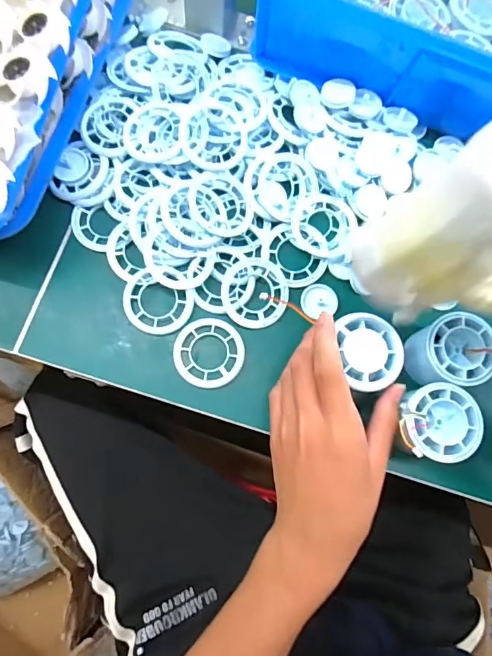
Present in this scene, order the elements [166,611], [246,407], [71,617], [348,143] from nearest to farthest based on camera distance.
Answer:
1. [246,407]
2. [348,143]
3. [166,611]
4. [71,617]

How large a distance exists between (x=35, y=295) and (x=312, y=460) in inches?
10.34

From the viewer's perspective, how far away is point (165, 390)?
358 millimetres

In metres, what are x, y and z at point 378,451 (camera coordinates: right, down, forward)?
(0.093, 0.087, 0.308)

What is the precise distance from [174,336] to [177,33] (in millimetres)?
290

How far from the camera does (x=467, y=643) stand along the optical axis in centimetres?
47.3

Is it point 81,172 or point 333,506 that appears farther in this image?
point 81,172

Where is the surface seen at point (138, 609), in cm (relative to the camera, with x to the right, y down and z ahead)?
(-11.7, 30.5, 47.3)

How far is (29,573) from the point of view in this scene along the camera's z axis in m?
0.847

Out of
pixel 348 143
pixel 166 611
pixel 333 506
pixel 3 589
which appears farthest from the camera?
pixel 3 589

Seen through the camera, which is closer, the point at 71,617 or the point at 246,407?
the point at 246,407

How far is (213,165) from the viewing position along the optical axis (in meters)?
0.372

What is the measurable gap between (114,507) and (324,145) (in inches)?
17.44

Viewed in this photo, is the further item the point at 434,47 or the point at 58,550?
the point at 58,550

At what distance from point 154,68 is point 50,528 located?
0.592 metres

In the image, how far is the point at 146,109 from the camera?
383mm

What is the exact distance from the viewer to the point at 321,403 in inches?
11.76

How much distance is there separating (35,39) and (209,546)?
0.533 metres

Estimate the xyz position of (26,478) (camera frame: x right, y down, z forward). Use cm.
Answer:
(-33.2, 22.7, 65.8)

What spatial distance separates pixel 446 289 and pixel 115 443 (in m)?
0.413

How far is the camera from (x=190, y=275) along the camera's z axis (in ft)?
1.216

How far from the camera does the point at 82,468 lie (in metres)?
0.508

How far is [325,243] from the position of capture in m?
0.387
